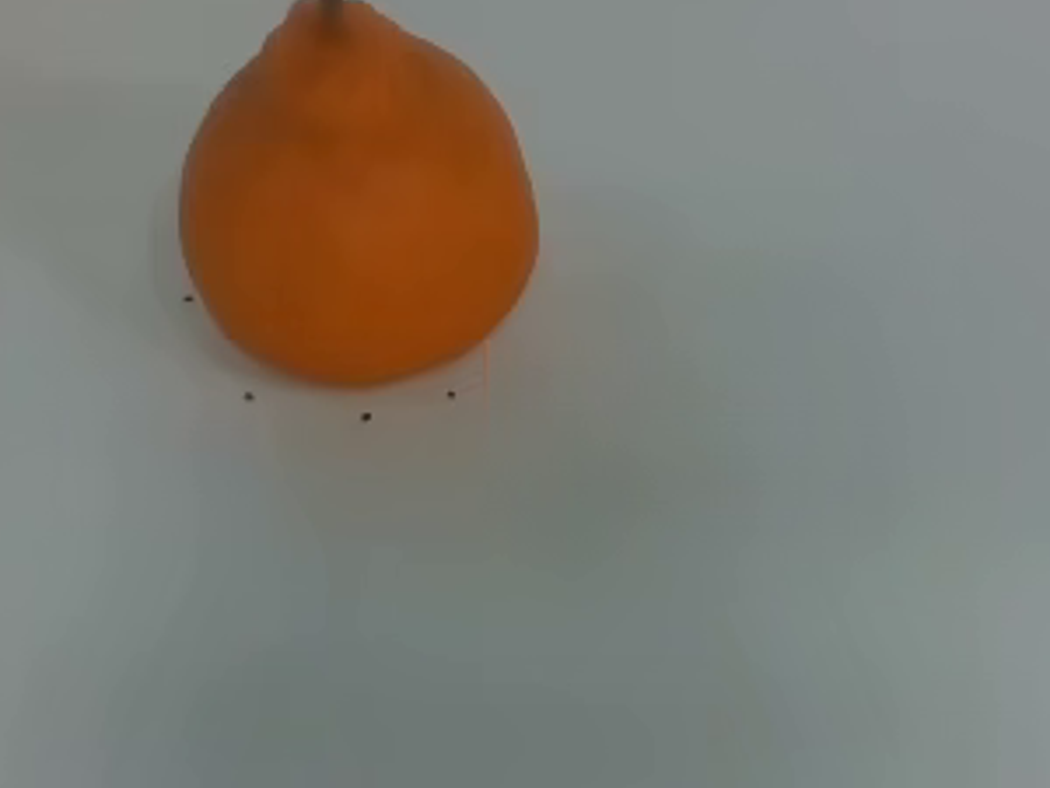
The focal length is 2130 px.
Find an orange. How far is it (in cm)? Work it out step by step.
Pixel: (355, 197)
Endpoints: (217, 94), (497, 327)
Size in pixels = √((497 - 217)² + (327 - 94)²) = 364 px
True size ≈ 8.0 cm
Depth = focal length × true size / size in pixels = 2130 × 8.0 / 364 = 46.8 cm
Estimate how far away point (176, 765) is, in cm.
42.2
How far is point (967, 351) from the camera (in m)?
0.50
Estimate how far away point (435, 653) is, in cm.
44.1
